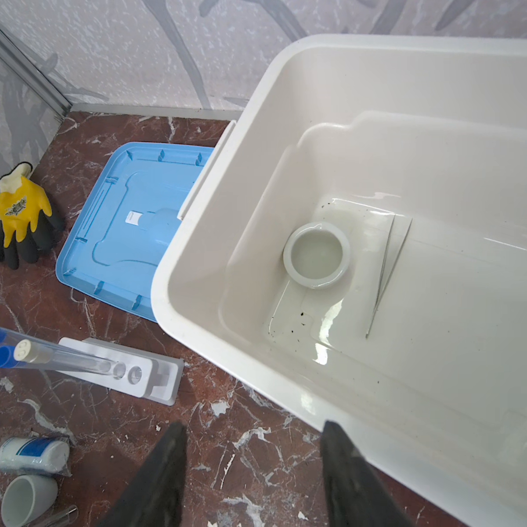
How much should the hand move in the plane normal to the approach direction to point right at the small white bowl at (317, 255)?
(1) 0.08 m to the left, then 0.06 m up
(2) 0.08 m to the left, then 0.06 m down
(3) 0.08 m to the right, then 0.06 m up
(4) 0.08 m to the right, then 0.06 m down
(4)
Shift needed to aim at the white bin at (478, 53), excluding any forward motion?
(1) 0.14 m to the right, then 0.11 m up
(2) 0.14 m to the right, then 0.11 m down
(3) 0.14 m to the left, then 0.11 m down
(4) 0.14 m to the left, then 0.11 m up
(1)
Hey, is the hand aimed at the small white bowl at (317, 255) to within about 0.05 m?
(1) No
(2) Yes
(1)
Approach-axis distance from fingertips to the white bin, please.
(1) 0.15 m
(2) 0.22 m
(1)
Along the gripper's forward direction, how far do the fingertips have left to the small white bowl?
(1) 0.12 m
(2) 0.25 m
(2)
